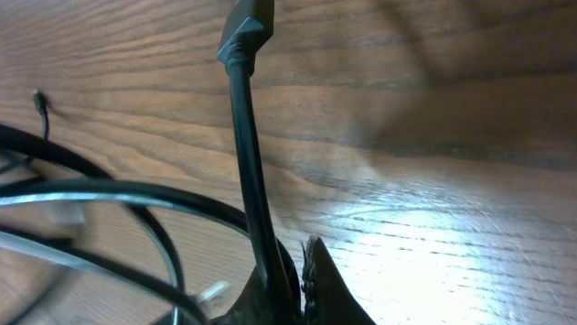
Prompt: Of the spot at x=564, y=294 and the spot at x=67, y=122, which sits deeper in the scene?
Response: spot at x=67, y=122

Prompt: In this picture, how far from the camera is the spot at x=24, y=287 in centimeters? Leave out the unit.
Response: 46.6

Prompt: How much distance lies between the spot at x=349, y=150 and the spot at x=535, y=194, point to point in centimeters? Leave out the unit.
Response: 6.6

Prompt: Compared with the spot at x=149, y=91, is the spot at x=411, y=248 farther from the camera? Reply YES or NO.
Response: NO.

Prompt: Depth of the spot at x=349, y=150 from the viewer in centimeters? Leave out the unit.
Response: 12.9

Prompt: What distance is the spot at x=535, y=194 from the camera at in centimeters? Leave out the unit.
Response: 9.8

